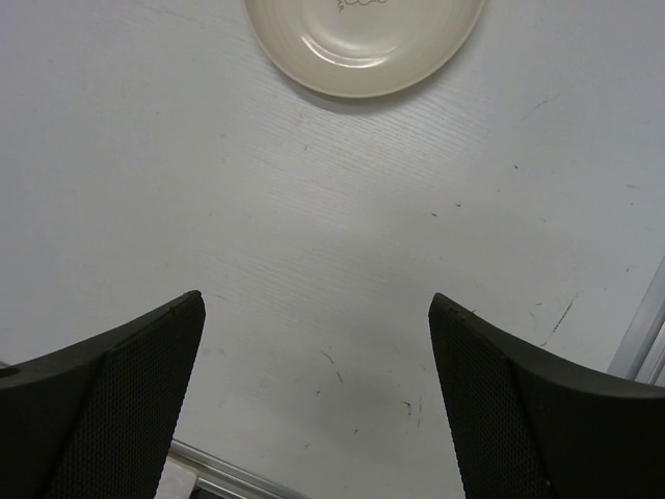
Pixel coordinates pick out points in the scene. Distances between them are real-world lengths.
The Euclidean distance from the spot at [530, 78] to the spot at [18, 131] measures 475 millimeters.
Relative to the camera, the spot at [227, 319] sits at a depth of 389 millimeters.
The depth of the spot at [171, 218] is 384 millimeters.
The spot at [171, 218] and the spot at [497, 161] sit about 298 millimeters from each other.
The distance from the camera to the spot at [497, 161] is 345 millimeters.
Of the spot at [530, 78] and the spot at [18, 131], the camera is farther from the spot at [18, 131].
